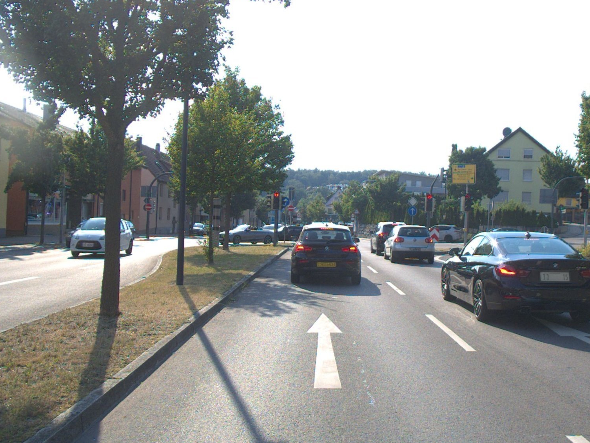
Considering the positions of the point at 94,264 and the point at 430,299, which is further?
the point at 94,264

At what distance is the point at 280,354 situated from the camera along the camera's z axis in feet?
23.9

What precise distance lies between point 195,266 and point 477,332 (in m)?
11.8

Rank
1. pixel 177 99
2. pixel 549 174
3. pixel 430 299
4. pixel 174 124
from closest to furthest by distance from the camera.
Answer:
pixel 177 99
pixel 430 299
pixel 174 124
pixel 549 174

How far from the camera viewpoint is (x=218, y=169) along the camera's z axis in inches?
737

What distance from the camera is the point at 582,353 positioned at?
7.35 meters

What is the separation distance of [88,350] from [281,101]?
25480 mm

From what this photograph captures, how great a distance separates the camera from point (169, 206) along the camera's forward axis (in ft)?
261

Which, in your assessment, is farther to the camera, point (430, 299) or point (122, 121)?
point (430, 299)

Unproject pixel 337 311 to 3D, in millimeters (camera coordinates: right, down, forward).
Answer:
(731, 1465, 10765)

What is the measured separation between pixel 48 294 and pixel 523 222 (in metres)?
62.5

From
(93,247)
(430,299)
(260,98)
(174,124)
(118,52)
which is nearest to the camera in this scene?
(118,52)

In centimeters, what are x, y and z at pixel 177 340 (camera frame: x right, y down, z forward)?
(-139, 135, 761)

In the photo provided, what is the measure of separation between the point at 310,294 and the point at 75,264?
10.9 m

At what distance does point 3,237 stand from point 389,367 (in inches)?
1537

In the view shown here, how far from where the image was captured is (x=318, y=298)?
1266cm

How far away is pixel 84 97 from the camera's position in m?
7.77

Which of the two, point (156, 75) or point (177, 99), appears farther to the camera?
point (177, 99)

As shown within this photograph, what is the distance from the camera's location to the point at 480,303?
1003 cm

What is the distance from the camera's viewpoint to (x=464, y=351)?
7502mm

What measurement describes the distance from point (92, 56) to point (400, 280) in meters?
11.1

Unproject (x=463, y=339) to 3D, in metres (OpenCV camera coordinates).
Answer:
(2.24, 1.49, 8.30)

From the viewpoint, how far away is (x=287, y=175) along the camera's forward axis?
2992 cm
